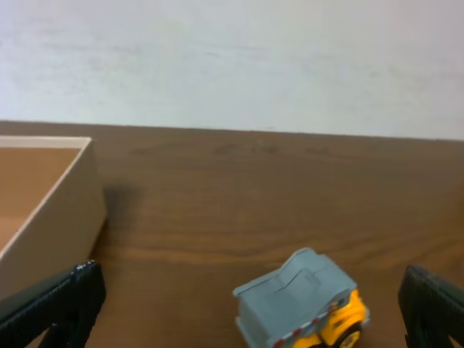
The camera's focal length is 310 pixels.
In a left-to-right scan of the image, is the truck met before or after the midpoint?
after

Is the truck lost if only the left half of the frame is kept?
yes

